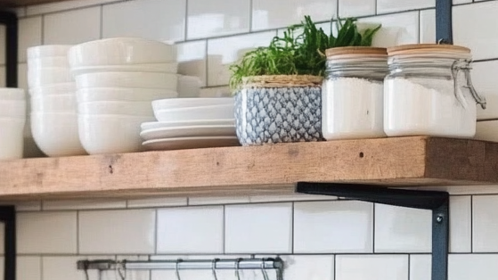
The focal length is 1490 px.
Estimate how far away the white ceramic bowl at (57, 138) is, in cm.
276.2
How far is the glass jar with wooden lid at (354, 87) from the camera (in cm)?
219.5
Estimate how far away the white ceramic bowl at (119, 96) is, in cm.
263.1
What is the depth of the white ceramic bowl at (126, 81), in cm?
263.5
